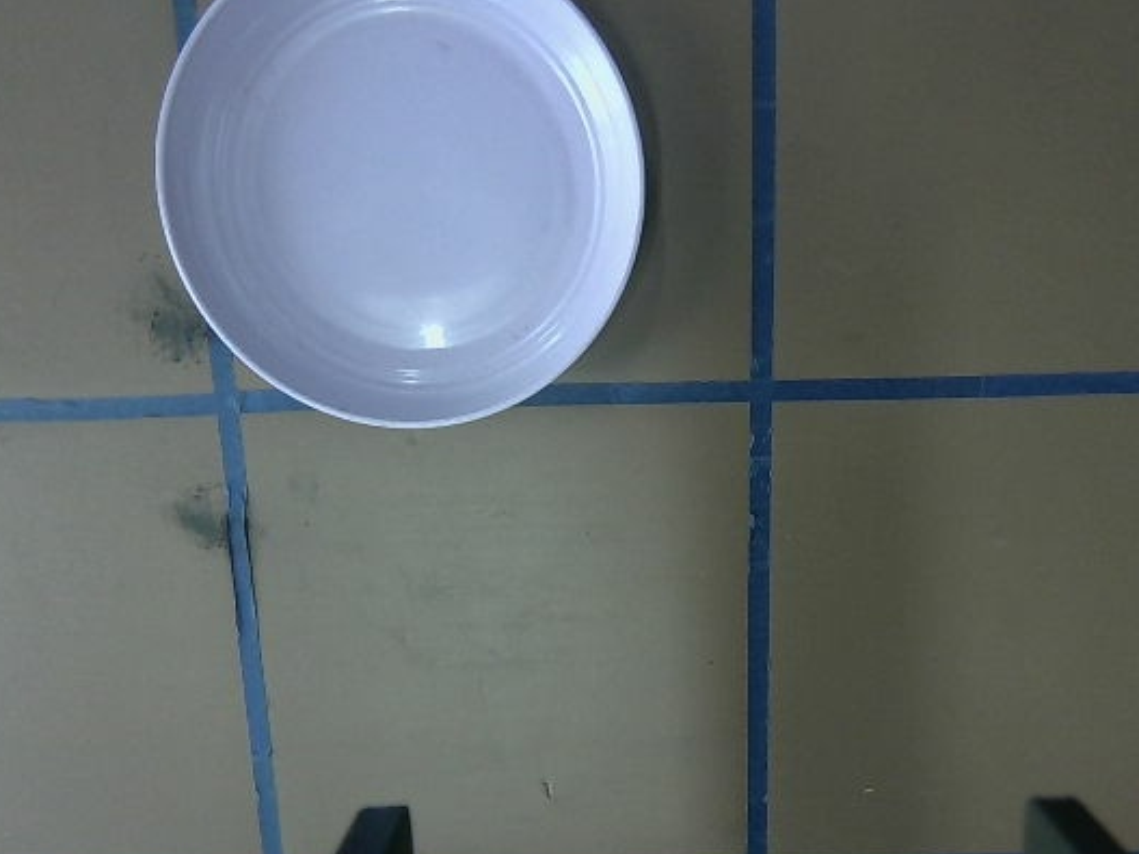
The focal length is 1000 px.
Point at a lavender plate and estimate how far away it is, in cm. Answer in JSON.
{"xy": [400, 182], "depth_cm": 42.4}
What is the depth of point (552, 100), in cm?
41.5
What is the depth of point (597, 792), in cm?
48.5
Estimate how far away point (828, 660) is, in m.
0.470
